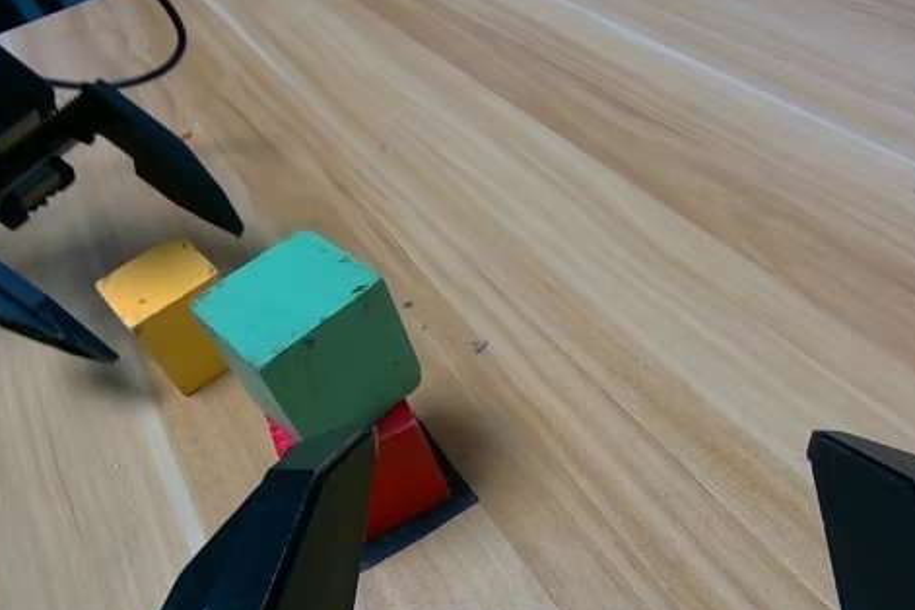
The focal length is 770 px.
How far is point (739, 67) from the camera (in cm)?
38.1
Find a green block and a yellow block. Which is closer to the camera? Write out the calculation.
Green block: at (304, 325), depth ≈ 18.8 cm
Yellow block: at (148, 292), depth ≈ 28.4 cm
Comparison: 18.8 < 28.4
Closer: green block
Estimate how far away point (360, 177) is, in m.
0.382
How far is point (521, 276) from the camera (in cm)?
31.0
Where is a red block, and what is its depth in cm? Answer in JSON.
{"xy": [408, 484], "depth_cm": 23.2}
